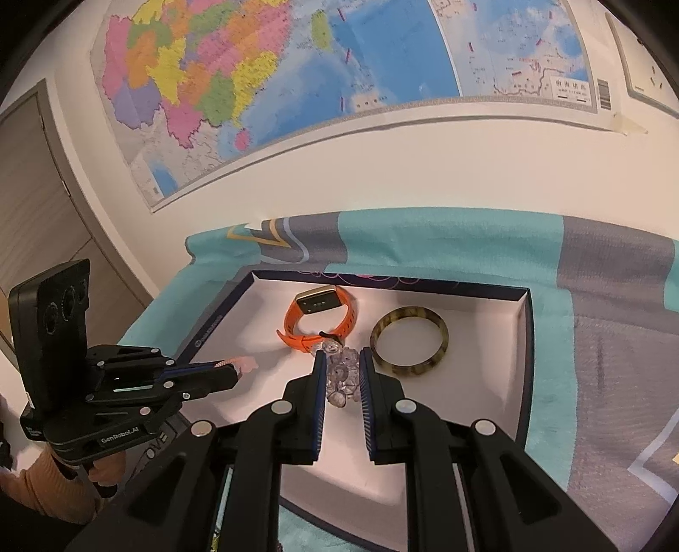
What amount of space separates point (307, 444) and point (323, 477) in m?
0.11

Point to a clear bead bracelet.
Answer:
(342, 376)

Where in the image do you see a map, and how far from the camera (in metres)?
(297, 77), 0.204 metres

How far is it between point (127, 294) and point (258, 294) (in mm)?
1298

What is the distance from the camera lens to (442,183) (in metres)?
0.23

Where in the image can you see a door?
(38,204)

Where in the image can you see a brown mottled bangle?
(410,346)

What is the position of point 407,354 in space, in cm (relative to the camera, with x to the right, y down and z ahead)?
(5.1, 4.6, 19.1)

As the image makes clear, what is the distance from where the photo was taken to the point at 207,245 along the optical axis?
48.7 centimetres

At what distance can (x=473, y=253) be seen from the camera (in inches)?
9.53

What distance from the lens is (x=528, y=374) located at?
122mm

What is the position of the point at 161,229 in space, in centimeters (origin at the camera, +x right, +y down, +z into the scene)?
(-54.2, -19.5, 63.3)

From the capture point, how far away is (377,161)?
249mm

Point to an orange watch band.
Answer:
[318,319]

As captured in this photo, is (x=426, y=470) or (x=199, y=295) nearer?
(x=426, y=470)

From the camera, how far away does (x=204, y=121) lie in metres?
0.29

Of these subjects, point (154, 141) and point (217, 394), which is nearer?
point (217, 394)

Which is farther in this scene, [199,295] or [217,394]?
[199,295]

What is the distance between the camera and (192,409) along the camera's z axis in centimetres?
21.4

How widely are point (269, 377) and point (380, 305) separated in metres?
0.12

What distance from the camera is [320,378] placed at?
0.321 feet

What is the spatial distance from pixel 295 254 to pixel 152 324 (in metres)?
0.29
